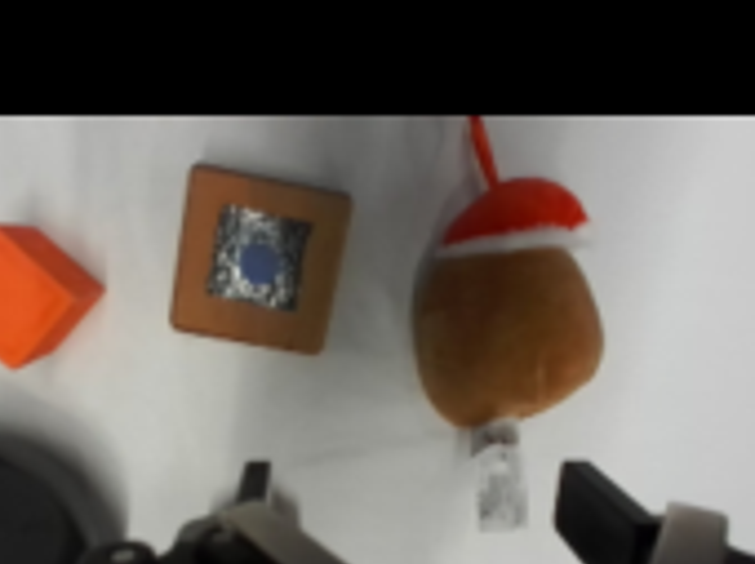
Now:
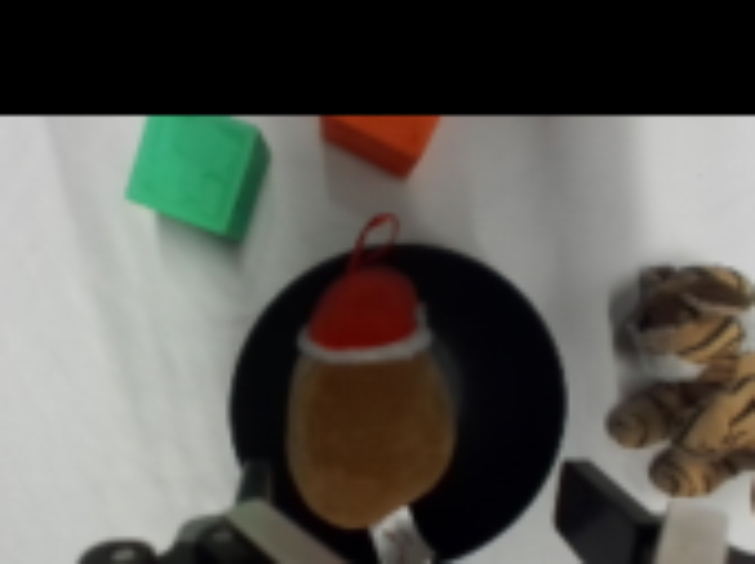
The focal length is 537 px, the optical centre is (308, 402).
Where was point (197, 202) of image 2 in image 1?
out of view
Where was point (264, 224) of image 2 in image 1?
out of view
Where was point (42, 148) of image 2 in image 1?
out of view
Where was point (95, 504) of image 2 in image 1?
out of view
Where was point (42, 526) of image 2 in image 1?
out of view
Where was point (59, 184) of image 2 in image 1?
out of view
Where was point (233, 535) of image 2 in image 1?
on the gripper
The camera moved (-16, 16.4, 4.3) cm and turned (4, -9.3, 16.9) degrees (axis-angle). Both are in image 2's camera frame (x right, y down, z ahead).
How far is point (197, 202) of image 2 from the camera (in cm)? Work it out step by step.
Match in image 1: out of view, so can't triangulate
Depth by eye: about 27.6 cm
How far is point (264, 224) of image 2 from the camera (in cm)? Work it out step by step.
Match in image 1: out of view, so can't triangulate
Depth by eye: about 32.6 cm
